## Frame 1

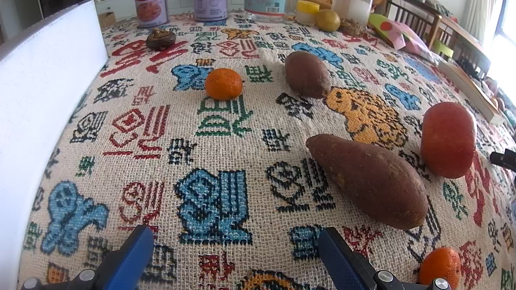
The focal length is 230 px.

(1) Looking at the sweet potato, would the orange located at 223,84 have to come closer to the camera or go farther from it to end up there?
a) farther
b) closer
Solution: b
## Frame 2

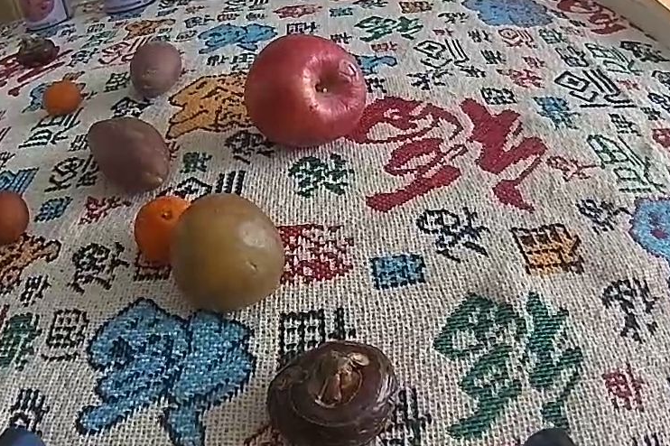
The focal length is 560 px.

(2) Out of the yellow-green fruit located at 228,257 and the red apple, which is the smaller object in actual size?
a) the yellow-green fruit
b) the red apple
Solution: a
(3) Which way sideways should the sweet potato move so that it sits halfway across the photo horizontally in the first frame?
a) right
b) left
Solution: b
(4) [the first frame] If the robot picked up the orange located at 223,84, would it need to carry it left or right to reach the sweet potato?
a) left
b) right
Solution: b
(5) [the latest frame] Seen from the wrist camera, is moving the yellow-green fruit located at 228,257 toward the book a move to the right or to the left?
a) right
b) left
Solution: a
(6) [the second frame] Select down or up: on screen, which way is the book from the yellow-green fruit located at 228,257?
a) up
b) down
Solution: a
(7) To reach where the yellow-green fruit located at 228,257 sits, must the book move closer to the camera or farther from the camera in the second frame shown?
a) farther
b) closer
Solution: b
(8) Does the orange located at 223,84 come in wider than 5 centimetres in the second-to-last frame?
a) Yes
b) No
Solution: b
